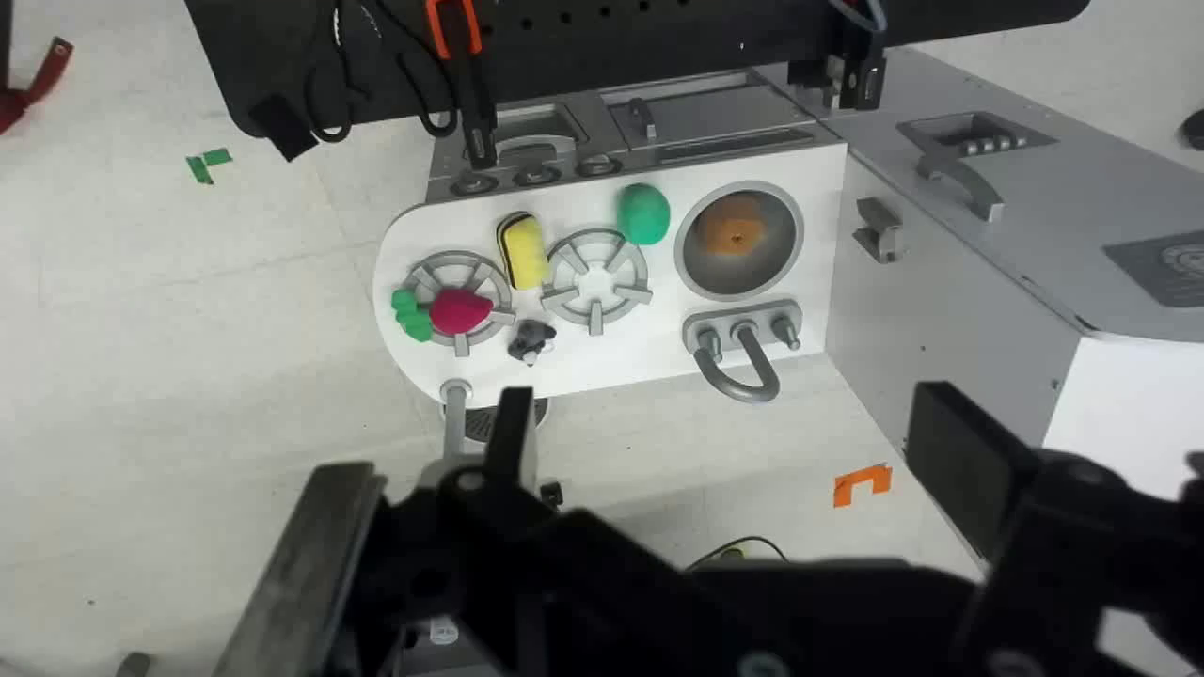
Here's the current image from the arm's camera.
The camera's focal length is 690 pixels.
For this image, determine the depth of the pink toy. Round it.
82cm.
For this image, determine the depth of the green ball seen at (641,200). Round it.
79cm.
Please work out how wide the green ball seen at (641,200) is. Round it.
6cm.
